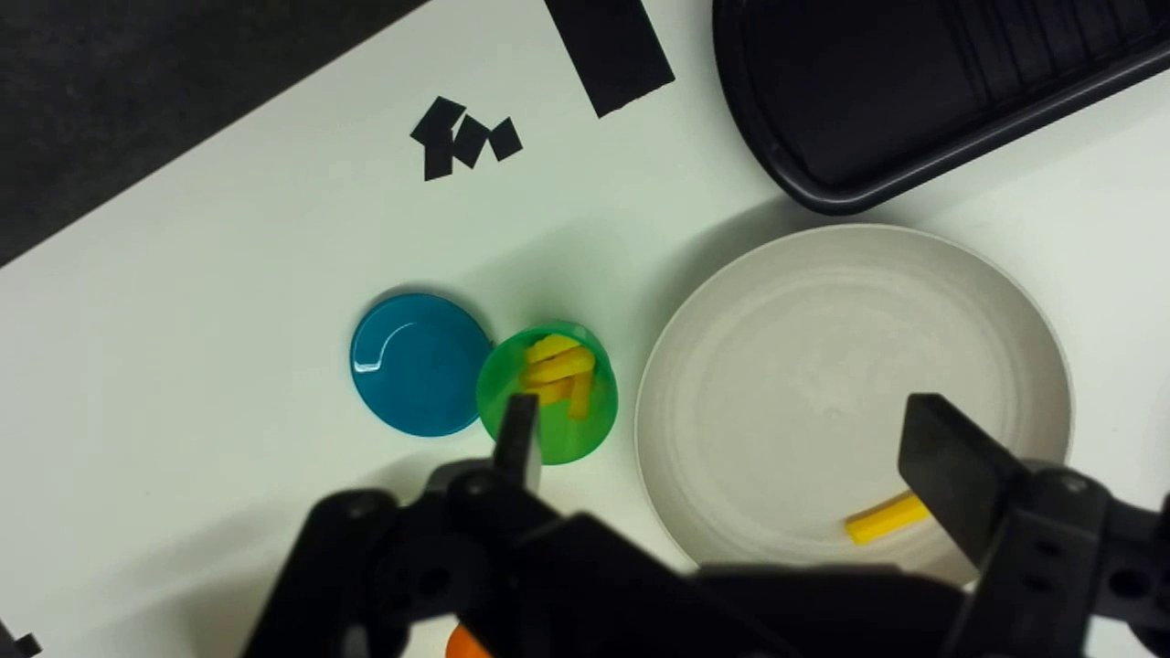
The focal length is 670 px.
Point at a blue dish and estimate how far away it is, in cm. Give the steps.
Position in the image: (420, 366)
Opposite edges: (403, 432), (433, 294)
Apparent span = √((433 - 403)² + (432 - 294)²) = 141 px
Real span ≈ 9.8 cm
Depth = focal length × real span / apparent span = 670 × 9.8 / 141 = 46.6 cm
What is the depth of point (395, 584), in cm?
10.9
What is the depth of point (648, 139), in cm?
39.6
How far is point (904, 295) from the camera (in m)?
0.39
